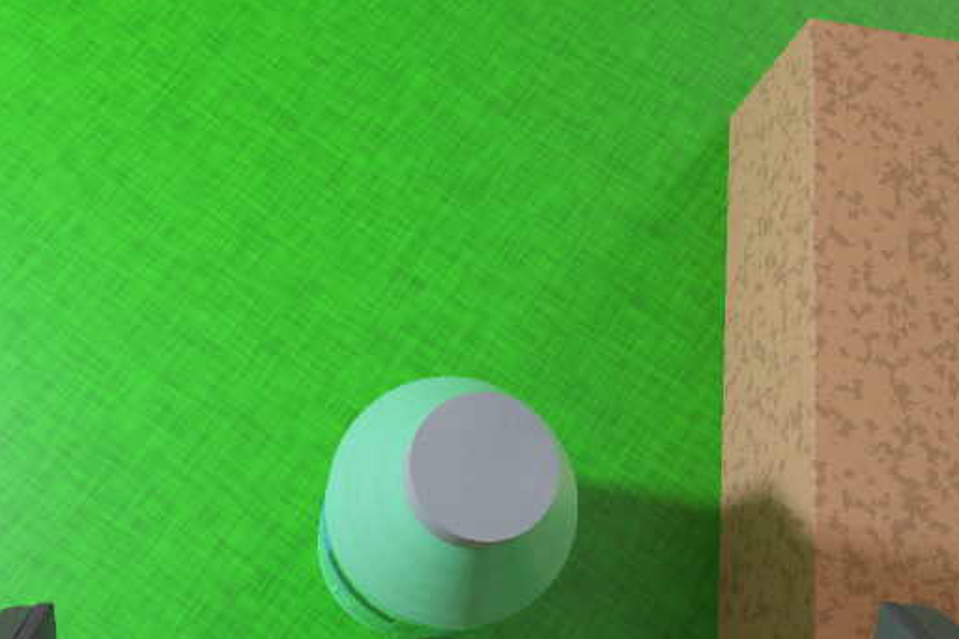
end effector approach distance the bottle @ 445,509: 9 centimeters.
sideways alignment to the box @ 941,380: 15 centimeters to the right.
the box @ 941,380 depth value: 28 centimeters.
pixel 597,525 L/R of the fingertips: Right.
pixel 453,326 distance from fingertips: 25 centimeters.
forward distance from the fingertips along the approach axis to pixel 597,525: 21 centimeters.
